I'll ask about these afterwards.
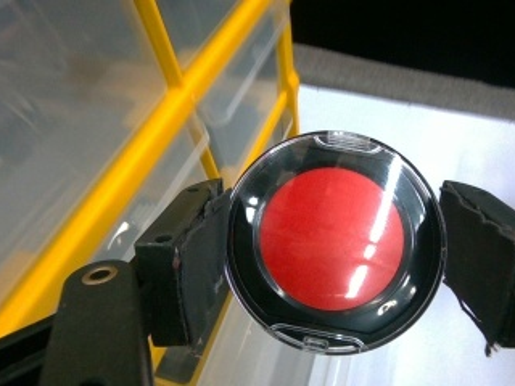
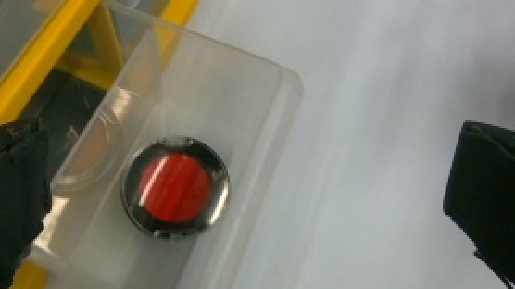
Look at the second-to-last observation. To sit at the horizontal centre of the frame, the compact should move left.
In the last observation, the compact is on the left.
